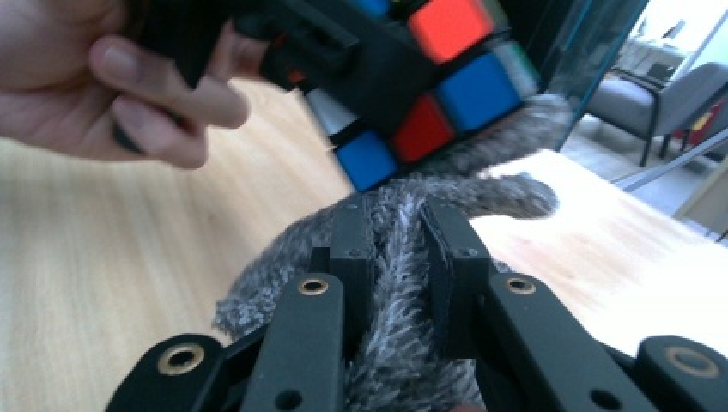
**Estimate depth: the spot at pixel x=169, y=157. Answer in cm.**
16.9 cm

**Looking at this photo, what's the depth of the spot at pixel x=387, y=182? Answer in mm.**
97 mm

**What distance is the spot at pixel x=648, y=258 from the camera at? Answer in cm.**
34.4 cm

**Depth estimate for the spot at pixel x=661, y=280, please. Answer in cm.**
31.8 cm

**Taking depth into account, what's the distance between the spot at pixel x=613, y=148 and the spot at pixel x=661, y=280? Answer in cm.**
329.8 cm

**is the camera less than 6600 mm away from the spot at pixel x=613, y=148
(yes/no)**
Yes

